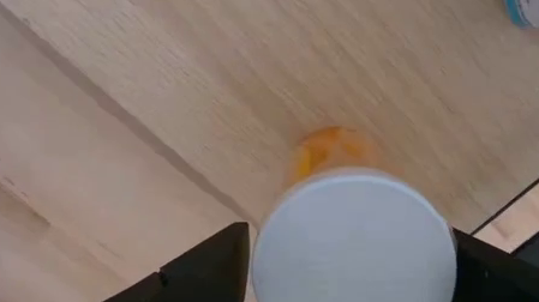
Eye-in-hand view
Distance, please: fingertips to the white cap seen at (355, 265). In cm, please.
3
